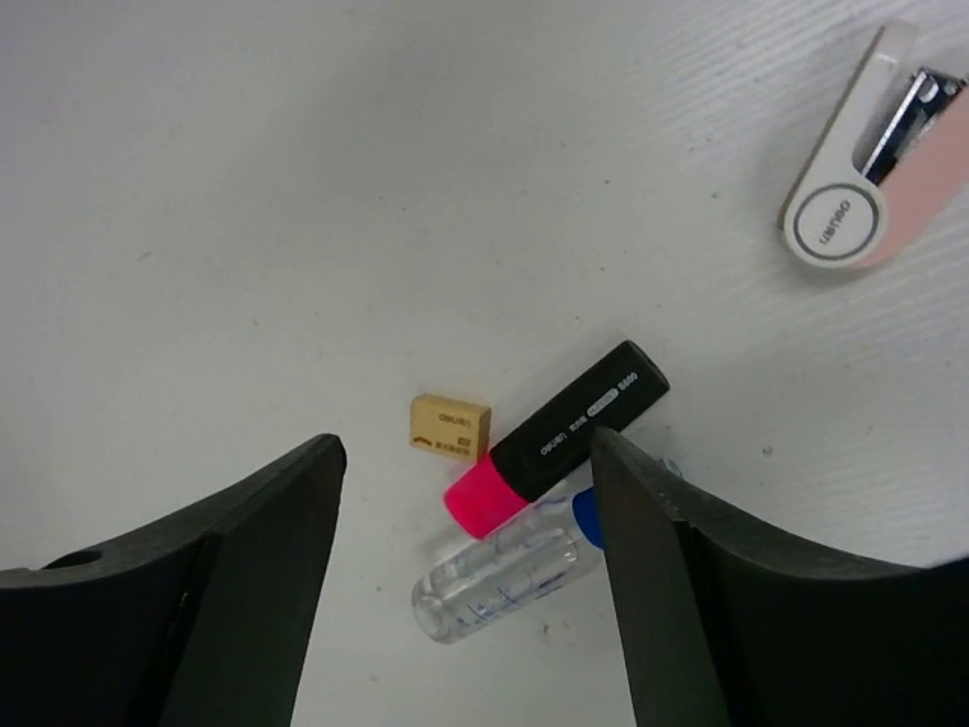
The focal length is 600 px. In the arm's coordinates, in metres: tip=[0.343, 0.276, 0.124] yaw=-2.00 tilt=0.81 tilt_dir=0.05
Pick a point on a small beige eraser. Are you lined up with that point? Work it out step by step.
Small beige eraser: at (451, 427)
Where the gripper would land if it went straight down: (574, 381)
Error right in the image ≈ -0.052 m
Error up in the image ≈ -0.023 m
Image right, in the arm's axes = (cos(yaw), sin(yaw)) = (cos(-2.00), sin(-2.00)) = (-0.416, -0.909)
Image up, in the arm's axes = (-sin(yaw), cos(yaw)) = (0.909, -0.416)
Move = error right · image right + error up · image up = -0.052 · (-0.416, -0.909) + (-0.023) · (0.909, -0.416) = (0.001, 0.057) m
Goal = tip + move = (0.343, 0.276) + (0.001, 0.057) = (0.344, 0.333) m
Distance to move = √(0.001² + 0.057²) = 0.057 m
Lined up (within 0.02 m)? 0.057 ≥ 0.02, so no
